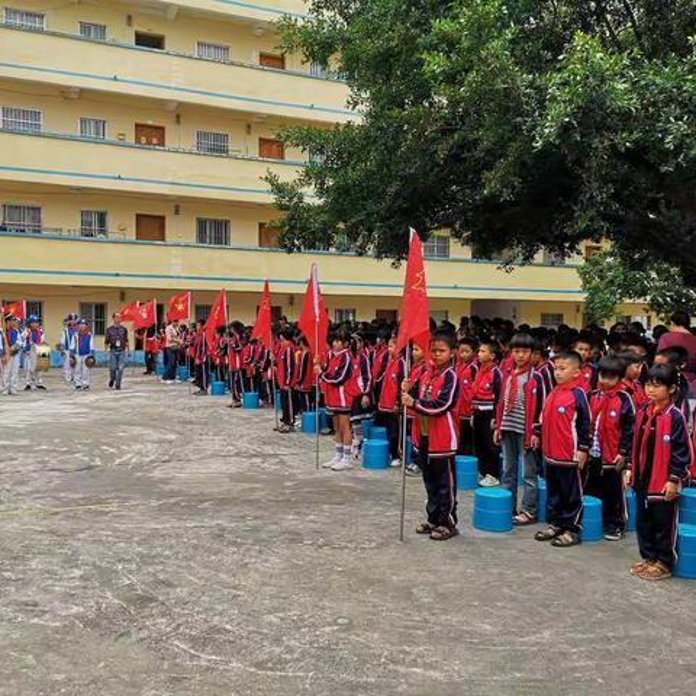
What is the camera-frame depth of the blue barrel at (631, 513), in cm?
694.1
